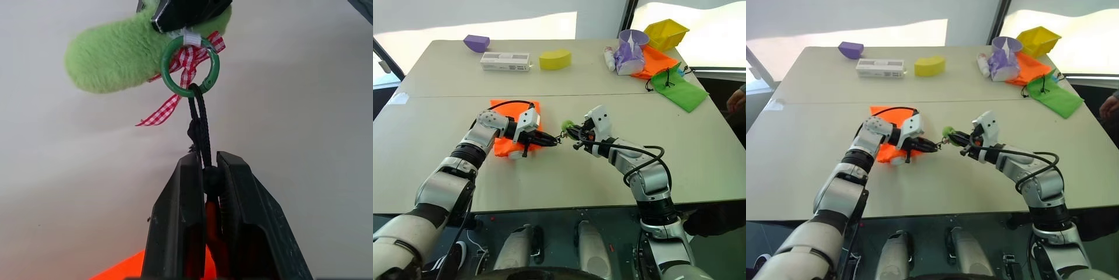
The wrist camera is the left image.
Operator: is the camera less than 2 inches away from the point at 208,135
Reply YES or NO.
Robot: NO.
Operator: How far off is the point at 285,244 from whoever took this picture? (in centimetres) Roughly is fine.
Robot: 6 centimetres.
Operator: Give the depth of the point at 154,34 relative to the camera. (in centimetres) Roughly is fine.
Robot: 10 centimetres.
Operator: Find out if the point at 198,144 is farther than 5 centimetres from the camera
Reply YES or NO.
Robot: YES.
